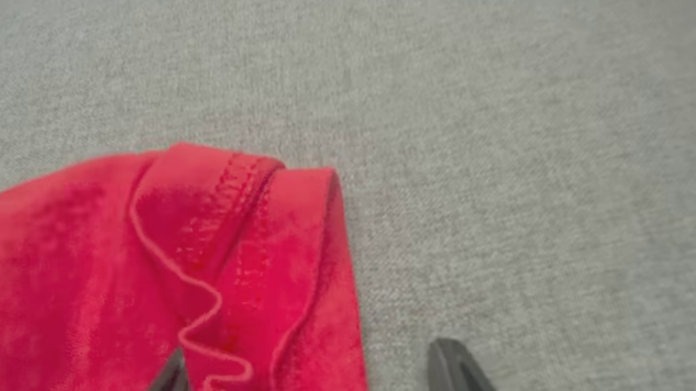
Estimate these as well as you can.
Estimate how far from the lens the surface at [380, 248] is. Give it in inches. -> 4.4 inches.
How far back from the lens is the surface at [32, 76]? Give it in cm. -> 19.3 centimeters.
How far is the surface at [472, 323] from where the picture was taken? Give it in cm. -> 9.7 centimeters.
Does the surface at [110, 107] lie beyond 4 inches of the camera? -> Yes.
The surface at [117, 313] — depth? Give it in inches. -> 3.9 inches.
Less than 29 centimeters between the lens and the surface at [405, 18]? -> Yes.
